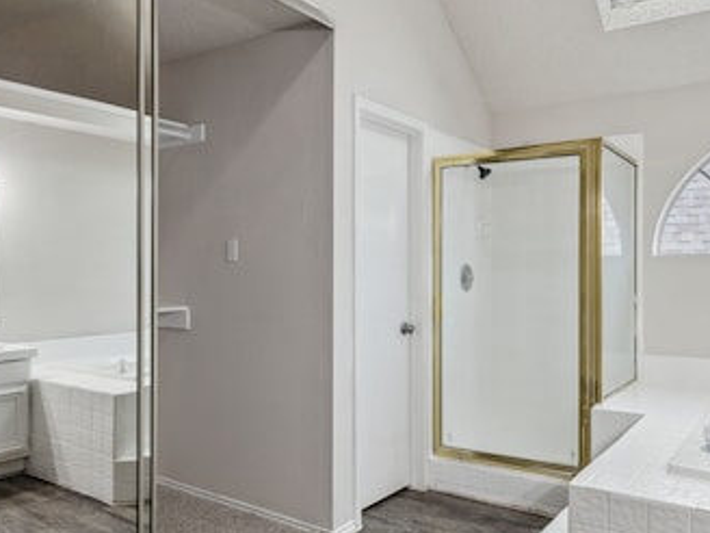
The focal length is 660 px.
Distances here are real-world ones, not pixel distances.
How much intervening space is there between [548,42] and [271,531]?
2.95 metres

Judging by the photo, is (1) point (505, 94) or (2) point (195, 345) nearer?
(2) point (195, 345)

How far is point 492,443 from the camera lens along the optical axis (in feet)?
11.6

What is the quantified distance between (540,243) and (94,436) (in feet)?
7.79

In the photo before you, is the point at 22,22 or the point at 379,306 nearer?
the point at 22,22

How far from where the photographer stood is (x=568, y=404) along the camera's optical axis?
3367 mm

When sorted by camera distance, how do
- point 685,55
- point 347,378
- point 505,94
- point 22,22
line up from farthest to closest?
point 505,94 → point 685,55 → point 347,378 → point 22,22

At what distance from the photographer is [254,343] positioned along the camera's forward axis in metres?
3.10

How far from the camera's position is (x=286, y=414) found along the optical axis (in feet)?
9.81

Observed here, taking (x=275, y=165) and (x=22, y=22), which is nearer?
(x=22, y=22)

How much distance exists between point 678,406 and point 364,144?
6.47 ft

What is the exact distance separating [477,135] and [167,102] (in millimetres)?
1945

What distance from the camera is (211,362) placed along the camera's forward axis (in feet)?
10.7

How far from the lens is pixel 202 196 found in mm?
3278

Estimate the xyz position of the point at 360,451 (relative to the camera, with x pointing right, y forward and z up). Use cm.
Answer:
(3, 320, -90)

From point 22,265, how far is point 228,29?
1486 millimetres

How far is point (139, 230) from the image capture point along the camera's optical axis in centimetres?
218

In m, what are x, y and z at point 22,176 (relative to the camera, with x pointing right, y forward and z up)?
(-1.02, 2.02, 0.27)

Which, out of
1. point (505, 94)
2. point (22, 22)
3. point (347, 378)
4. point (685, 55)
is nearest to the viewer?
point (22, 22)

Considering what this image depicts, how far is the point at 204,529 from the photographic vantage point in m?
2.92

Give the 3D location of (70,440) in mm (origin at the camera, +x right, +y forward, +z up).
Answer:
(-904, 2094, -554)

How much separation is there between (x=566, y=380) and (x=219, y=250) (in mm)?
1870

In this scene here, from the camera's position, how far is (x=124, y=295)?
218 centimetres
